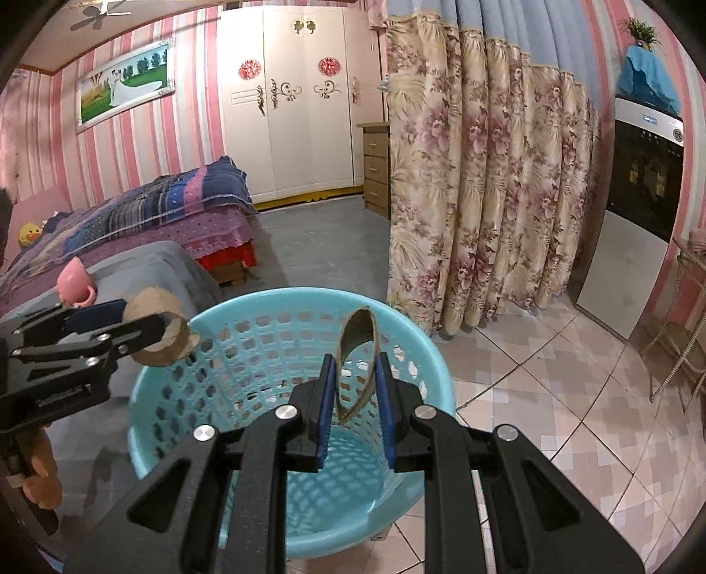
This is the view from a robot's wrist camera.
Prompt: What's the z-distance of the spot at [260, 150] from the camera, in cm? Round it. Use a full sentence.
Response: The depth of the spot at [260, 150] is 215 cm.

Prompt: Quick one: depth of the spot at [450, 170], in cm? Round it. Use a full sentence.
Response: From the lens, the spot at [450, 170] is about 55 cm away.

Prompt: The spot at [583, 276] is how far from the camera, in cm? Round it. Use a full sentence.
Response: From the look of it, the spot at [583, 276] is 97 cm from the camera.

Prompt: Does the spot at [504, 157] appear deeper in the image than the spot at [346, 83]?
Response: no

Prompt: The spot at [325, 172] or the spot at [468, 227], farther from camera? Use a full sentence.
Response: Of the spot at [325, 172] and the spot at [468, 227], the more distant from the viewpoint is the spot at [325, 172].

